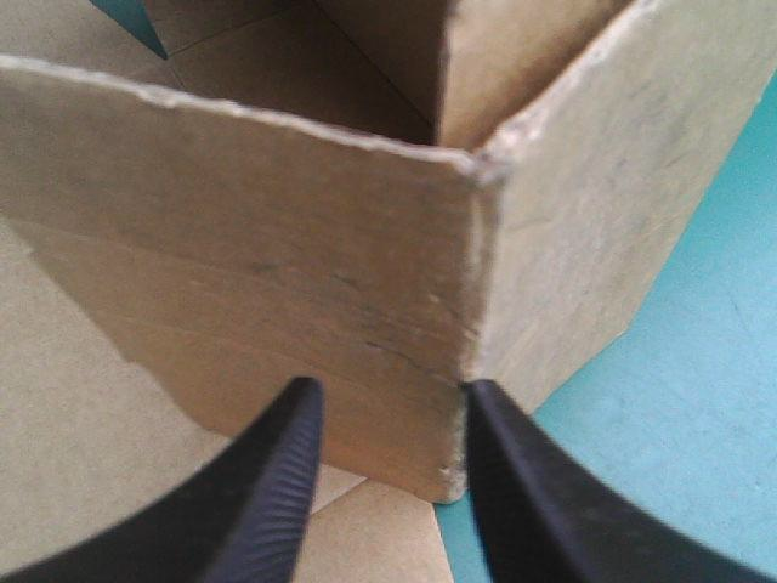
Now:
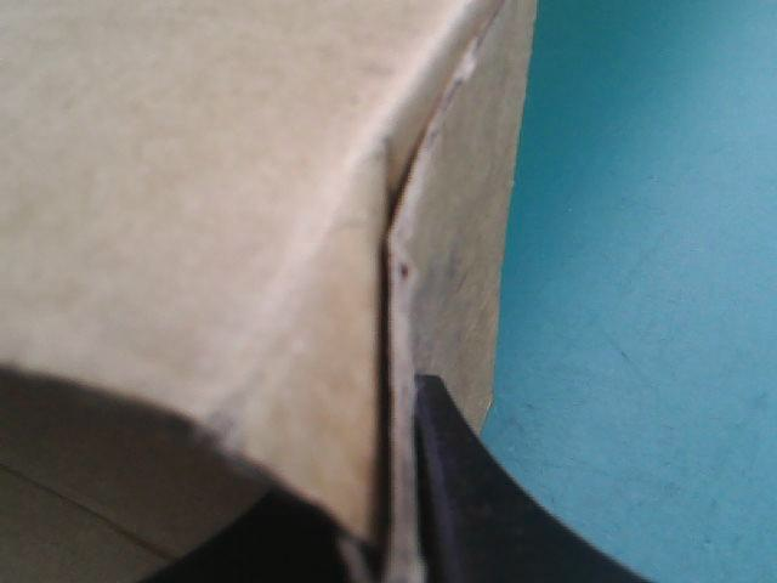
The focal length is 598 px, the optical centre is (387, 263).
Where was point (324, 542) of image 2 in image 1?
on the gripper
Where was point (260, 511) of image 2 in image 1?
on the gripper
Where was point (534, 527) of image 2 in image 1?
on the gripper
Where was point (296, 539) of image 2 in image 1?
on the gripper
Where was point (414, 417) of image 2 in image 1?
on the gripper
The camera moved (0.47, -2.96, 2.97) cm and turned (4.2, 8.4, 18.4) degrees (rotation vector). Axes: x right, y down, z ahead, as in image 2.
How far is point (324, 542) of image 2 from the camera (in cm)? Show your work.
Match in image 1: it moves with the camera, so can't triangulate
Depth by eye ≈ 6.6 cm
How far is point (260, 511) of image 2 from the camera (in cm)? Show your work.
Match in image 1: it moves with the camera, so can't triangulate
Depth by eye ≈ 7.3 cm
